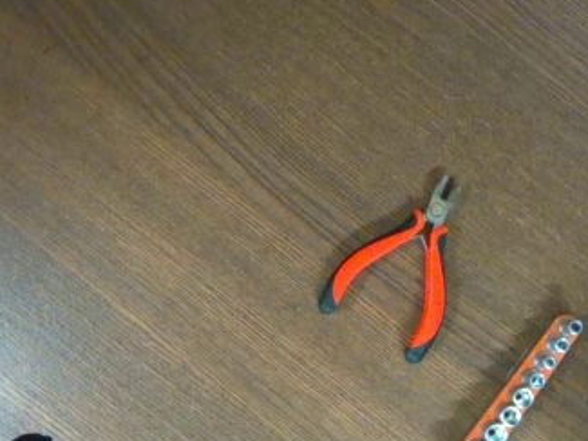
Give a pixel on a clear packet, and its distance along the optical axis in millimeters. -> No clear packet visible
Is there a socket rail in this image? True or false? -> True
